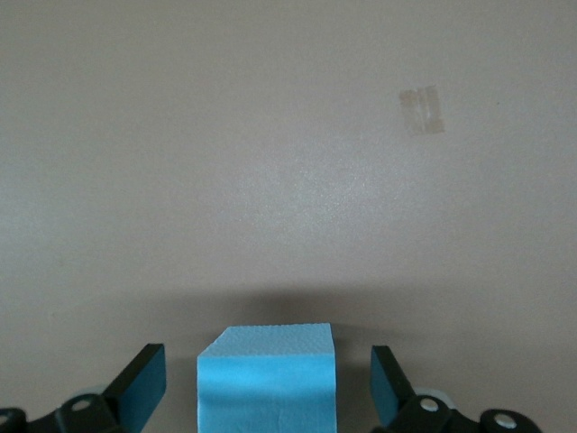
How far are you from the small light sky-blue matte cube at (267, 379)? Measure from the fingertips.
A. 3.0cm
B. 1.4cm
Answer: A
